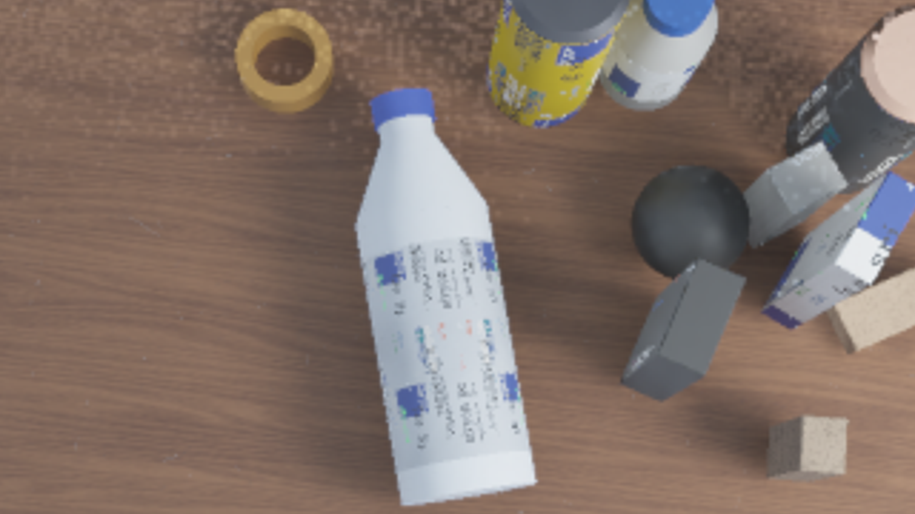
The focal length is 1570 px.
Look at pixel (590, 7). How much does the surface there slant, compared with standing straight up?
89°
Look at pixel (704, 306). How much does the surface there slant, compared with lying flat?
0°
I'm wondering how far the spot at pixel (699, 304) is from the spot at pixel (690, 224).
6.7 centimeters
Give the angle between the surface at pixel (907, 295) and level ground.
0°
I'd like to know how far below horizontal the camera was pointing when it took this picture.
78°
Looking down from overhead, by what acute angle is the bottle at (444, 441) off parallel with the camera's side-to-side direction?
80°
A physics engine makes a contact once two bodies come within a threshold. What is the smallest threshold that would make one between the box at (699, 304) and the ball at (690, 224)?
0.6 centimeters
